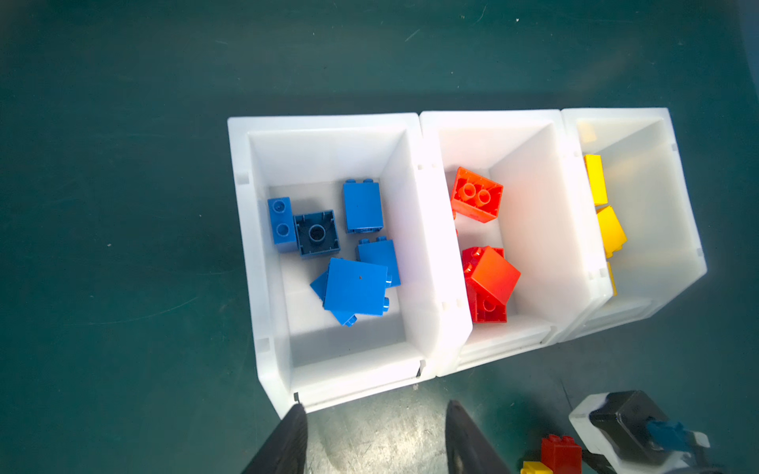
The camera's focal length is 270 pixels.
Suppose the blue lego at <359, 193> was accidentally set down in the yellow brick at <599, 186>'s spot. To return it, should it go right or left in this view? left
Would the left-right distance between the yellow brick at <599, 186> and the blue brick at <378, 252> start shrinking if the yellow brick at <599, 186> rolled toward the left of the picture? yes
